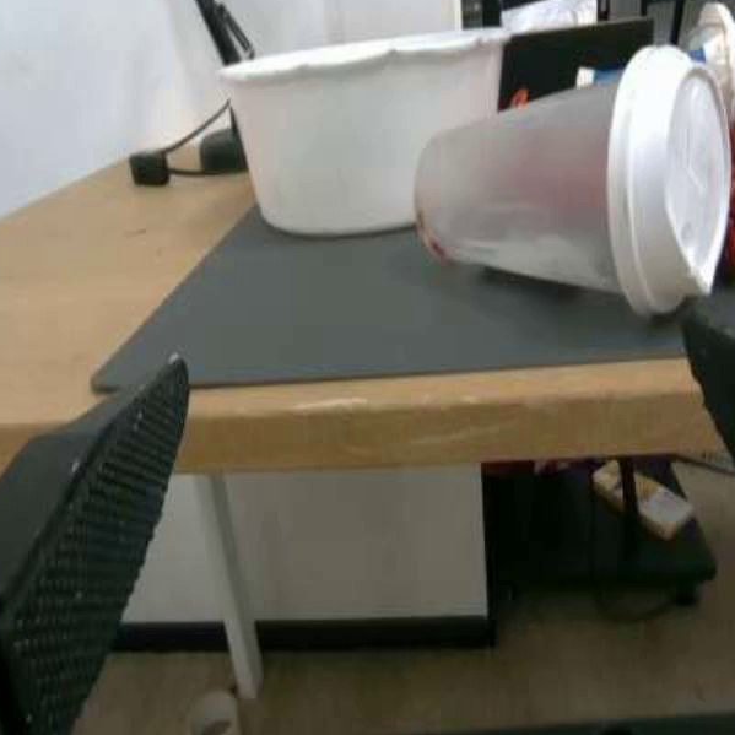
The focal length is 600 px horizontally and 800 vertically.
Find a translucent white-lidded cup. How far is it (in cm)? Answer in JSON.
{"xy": [555, 198], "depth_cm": 26.5}
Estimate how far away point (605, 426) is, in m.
0.239
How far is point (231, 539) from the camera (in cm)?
105.8
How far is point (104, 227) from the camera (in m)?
0.535
